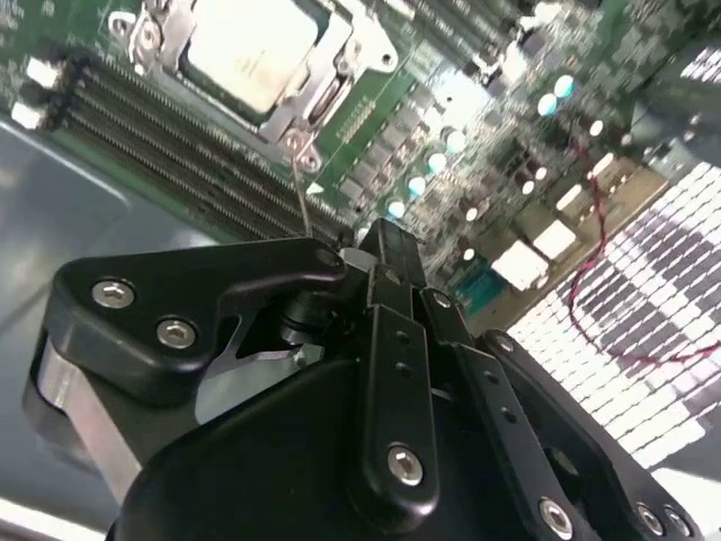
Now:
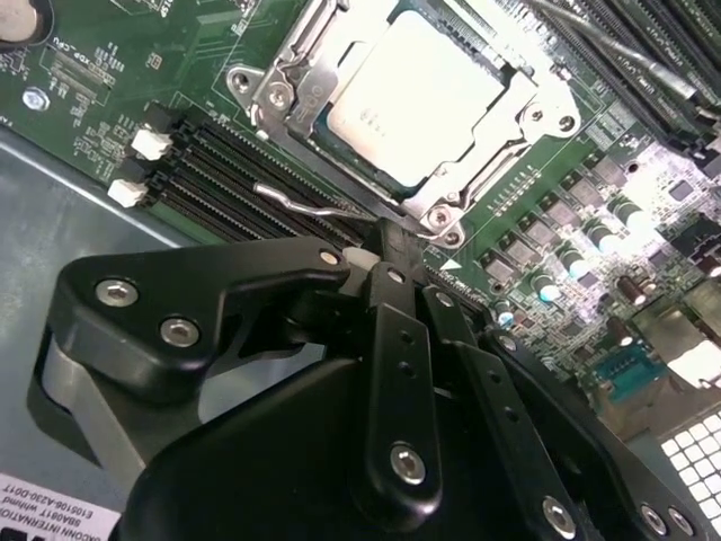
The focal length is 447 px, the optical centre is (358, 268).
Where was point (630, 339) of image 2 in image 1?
[471, 254]
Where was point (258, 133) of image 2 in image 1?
[137, 69]
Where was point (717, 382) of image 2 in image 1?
[535, 283]
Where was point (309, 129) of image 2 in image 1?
[175, 64]
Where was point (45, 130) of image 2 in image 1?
out of view
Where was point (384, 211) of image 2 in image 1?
[251, 138]
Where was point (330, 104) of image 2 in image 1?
[189, 42]
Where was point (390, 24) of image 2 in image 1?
out of view
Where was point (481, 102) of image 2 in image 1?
[309, 39]
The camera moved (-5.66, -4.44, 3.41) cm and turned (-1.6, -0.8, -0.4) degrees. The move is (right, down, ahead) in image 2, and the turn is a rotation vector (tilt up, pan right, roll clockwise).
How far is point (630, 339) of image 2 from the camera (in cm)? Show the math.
Same point in image 1: (471, 254)
Lens distortion: small
Corrected for the turn = (471, 254) rotated by (1.6, 0.8, 0.4) degrees = (478, 242)
Shift in x = 478 − 630 = -152 px
Pixels from centre = 478 − 358 = 120 px
Depth = (focal length × move right − pixels from centre × move ahead) ÷ shift = (447 × (-5.66) − 120 × 3.41) ÷ (-152) = (-2530.02 − 409.2) ÷ (-152) = -2939.22 ÷ (-152) = 19.3 cm
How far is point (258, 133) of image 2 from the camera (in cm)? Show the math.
Same point in image 1: (137, 69)
Lens distortion: small
Corrected for the turn = (137, 69) rotated by (1.6, 0.8, 0.4) degrees = (143, 54)
Shift in x = 143 − 258 = -115 px
Pixels from centre = 143 − 358 = -215 px
Depth = (focal length × move right − pixels from centre × move ahead) ÷ shift = (447 × (-5.66) − (-215) × 3.41) ÷ (-115) = (-2530.02 − (-733.15)) ÷ (-115) = -1796.87 ÷ (-115) = 15.6 cm
